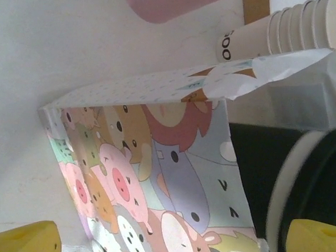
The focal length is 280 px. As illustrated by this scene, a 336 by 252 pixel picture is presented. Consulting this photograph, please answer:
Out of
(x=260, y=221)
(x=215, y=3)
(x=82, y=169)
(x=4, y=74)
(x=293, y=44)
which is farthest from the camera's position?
(x=215, y=3)

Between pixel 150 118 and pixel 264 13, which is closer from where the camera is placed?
pixel 150 118

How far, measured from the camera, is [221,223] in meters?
0.136

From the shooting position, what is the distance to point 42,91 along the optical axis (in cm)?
31.7

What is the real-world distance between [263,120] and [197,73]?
0.100 m

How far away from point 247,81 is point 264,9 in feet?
1.534

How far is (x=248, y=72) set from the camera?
134 millimetres

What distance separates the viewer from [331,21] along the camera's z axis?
364mm

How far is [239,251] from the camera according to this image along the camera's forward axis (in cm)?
13.6

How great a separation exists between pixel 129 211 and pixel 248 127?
0.110 m

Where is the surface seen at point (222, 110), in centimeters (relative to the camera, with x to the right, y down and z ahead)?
(2.1, -0.6, 10.9)

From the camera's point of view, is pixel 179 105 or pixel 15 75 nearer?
pixel 179 105

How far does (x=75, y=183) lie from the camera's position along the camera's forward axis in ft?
1.012

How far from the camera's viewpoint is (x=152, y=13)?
38.6cm

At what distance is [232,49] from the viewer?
475mm

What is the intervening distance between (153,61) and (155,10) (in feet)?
0.234

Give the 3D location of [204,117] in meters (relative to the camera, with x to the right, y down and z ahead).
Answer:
(0.015, -0.004, 0.117)
